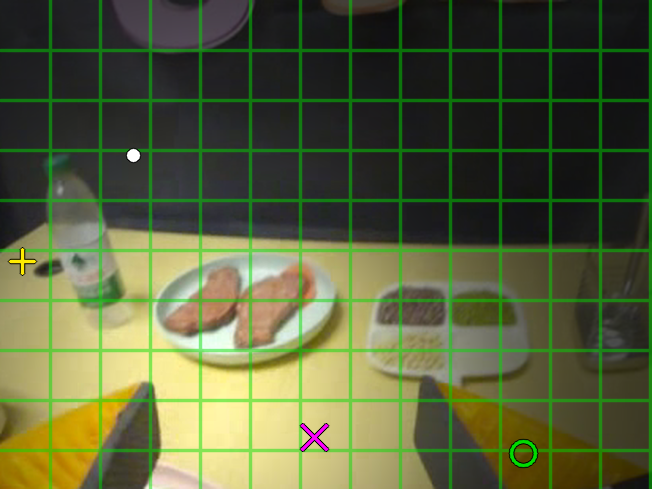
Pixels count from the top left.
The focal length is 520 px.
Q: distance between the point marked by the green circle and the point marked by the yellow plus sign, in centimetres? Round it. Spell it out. eighty-four centimetres
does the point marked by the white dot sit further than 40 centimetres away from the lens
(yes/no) yes
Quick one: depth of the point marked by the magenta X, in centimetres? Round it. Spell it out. forty-two centimetres
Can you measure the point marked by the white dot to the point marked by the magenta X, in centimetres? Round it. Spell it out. sixty-two centimetres
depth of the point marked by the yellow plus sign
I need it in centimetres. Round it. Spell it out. seventy-five centimetres
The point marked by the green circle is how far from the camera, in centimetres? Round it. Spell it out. eleven centimetres
